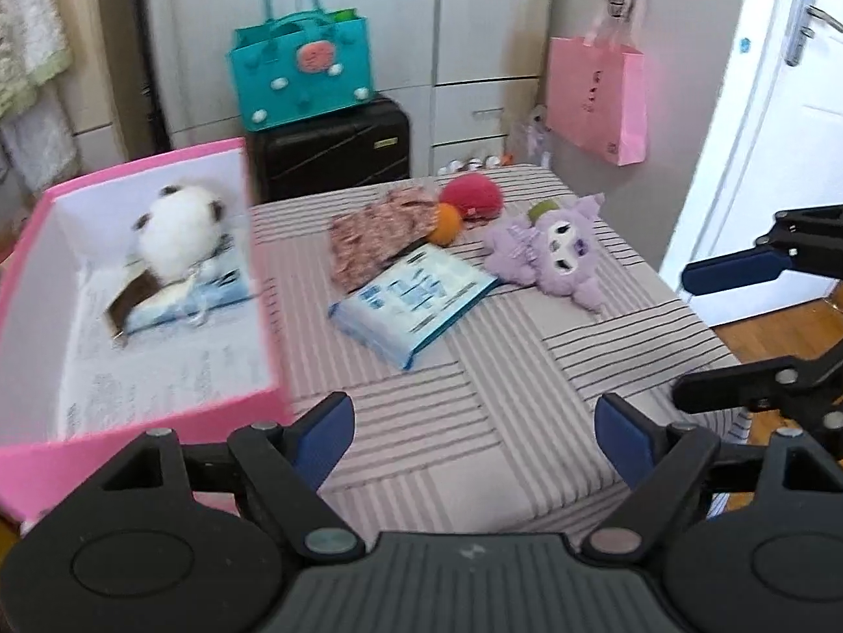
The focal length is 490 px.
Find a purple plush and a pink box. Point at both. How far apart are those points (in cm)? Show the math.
Purple plush: at (551, 255), depth ≈ 41.7 cm
Pink box: at (68, 422), depth ≈ 26.3 cm
Offset across the image ≈ 39.9 cm
Depth offset = 41.7 - 26.3 = 15.4 cm
Straight-line distance = sqrt(offset across the image^2 + depth offset^2) = sqrt(39.9^2 + 15.4^2) = 42.8 cm
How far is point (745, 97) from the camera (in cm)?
81.8
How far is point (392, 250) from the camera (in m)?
0.42
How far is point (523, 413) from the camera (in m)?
0.33
